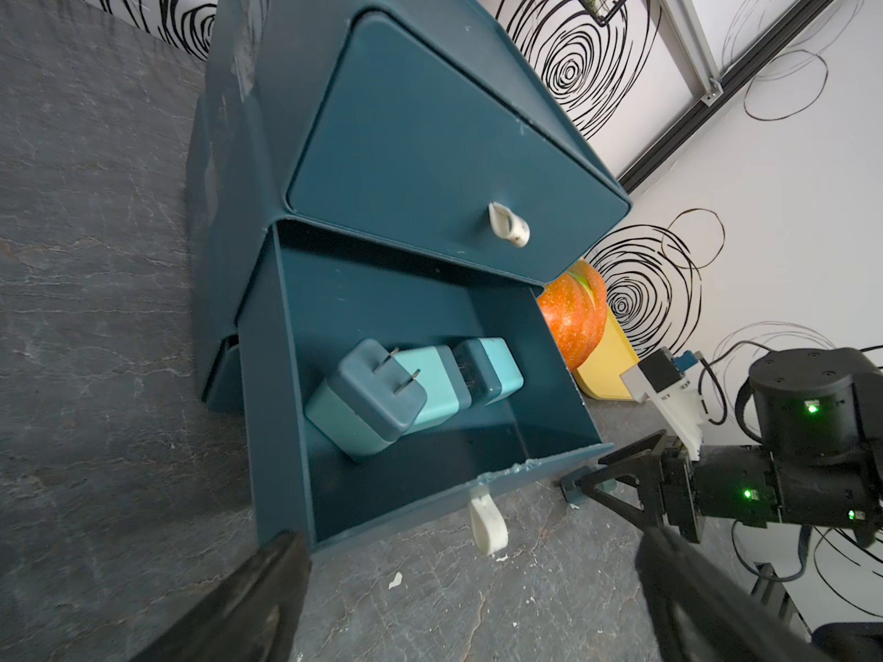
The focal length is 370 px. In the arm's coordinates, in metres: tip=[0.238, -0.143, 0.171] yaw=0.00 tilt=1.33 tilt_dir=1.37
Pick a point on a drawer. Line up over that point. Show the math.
Drawer: pixel (338, 288)
Going straight down, the gripper lands at: (265, 640)
Offset right in the picture ≈ -0.040 m, ignoring height (the point only appears right of the landing spot because of the viewpoint)
Offset up in the picture ≈ 0.153 m
Picture right, in the arm's axes = (cos(yaw), sin(yaw)) = (cos(0.00), sin(0.00)) = (1.000, 0.000)
Picture up, in the arm's axes = (-sin(yaw), cos(yaw)) = (0.000, 1.000)
Move = offset right · picture right + offset up · picture up = -0.040 · (1.000, 0.000) + 0.153 · (0.000, 1.000) = (-0.040, 0.153) m
Goal = tip + move = (0.238, -0.143) + (-0.040, 0.153) = (0.198, 0.010) m
Distance to move = √((-0.040)² + 0.153²) = 0.158 m
Lined up before moving (within 0.02 m)? 0.158 ≥ 0.02, so no
